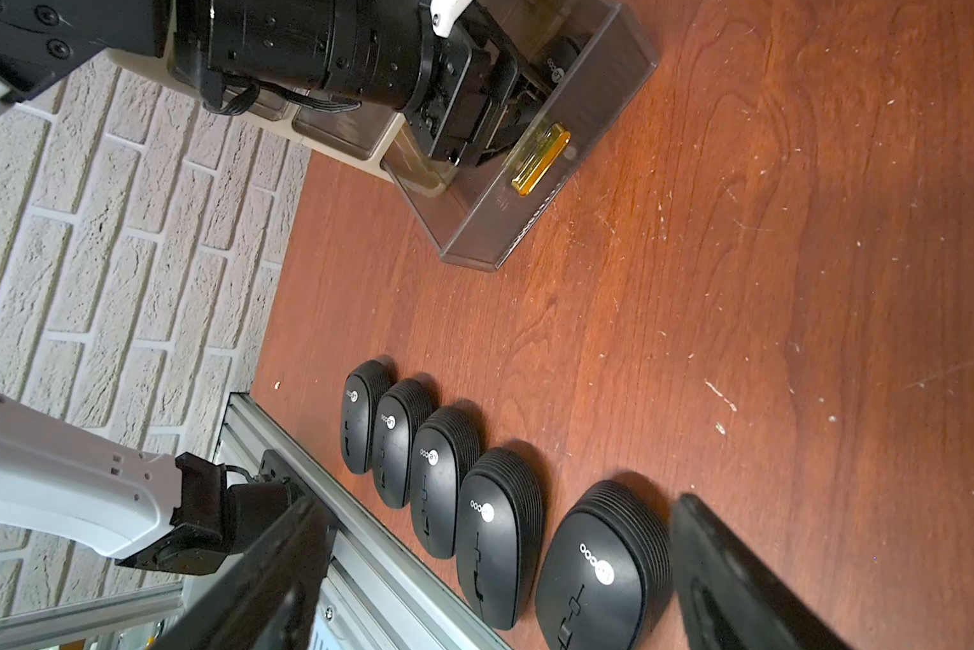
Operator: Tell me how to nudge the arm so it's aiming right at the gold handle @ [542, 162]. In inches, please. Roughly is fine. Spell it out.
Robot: right one inch, then up one inch
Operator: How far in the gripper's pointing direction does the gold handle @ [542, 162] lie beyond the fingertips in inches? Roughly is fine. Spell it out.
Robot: nine inches
